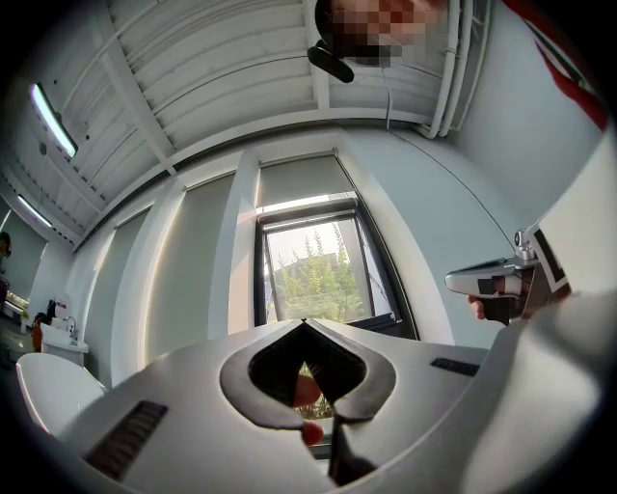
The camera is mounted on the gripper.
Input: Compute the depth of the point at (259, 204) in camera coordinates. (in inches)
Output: 39.0 inches
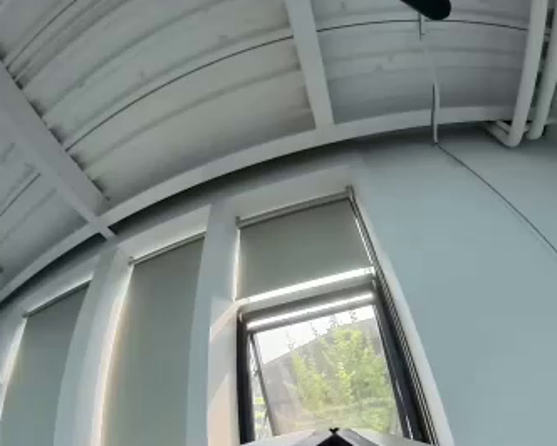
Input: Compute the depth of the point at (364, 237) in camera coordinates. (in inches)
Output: 49.9 inches
